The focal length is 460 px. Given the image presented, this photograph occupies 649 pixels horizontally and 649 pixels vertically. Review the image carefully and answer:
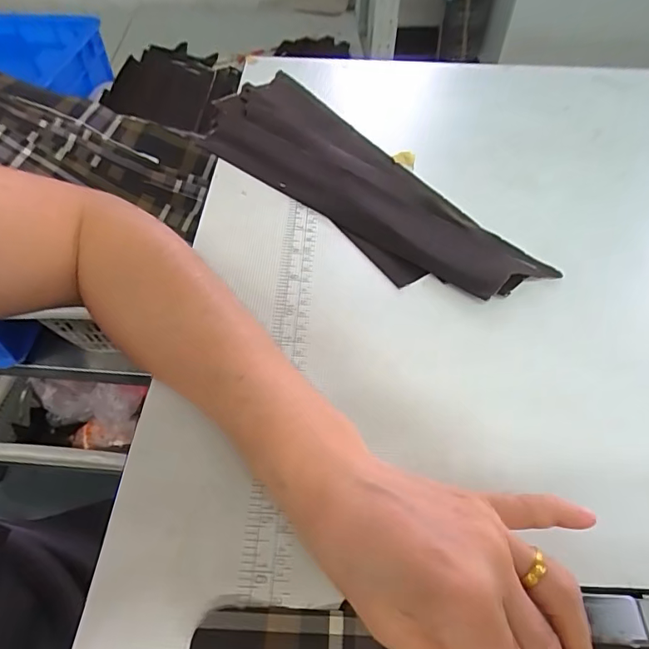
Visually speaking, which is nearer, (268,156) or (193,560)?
(193,560)

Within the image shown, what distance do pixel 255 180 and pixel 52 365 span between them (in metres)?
0.373

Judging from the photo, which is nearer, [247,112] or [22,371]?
[247,112]

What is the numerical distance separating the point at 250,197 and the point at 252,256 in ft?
0.221

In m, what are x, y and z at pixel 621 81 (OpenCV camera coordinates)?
(0.296, -0.242, 0.463)

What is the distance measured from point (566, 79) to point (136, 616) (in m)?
0.557

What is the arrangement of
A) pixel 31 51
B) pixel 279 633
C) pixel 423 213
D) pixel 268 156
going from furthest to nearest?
pixel 31 51 → pixel 268 156 → pixel 423 213 → pixel 279 633

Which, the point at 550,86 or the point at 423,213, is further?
the point at 550,86

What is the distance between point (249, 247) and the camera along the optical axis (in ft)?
1.098

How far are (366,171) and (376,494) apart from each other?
271mm

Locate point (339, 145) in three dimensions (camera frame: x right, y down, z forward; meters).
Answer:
(0.013, -0.157, 0.406)

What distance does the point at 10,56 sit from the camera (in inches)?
29.48

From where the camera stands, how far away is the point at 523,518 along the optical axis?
0.660ft

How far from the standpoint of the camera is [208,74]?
0.683m

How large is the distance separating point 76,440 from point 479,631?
87.6cm

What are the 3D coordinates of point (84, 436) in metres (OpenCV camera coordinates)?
(-0.440, 0.205, 0.852)

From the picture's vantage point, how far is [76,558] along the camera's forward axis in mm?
359

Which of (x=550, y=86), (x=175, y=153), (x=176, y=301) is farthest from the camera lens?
(x=175, y=153)

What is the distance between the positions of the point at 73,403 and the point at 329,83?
2.388ft

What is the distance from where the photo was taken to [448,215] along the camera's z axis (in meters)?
0.345

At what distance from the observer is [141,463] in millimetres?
234

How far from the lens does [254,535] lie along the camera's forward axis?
8.63 inches

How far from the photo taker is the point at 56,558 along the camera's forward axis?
352 millimetres
